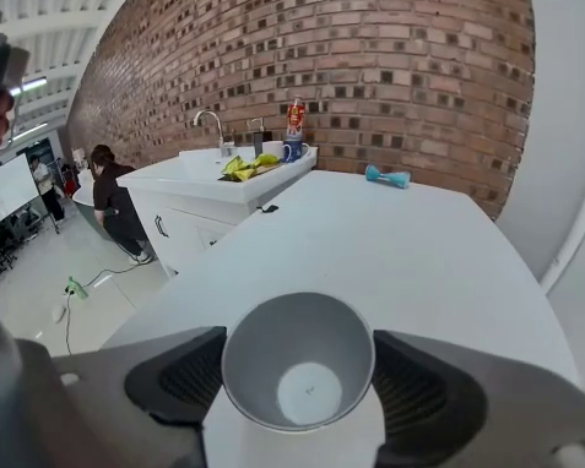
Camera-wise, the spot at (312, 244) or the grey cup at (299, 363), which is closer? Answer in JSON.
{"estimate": "grey cup at (299, 363)"}
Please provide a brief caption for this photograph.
Gripper holding a cup over a table
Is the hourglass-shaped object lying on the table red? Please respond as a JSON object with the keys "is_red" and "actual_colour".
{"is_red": false, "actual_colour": "teal blue"}
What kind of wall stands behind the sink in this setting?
A brick wall stands behind the sink.
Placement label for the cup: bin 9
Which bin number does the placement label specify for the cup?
The placement label specifies bin 9.
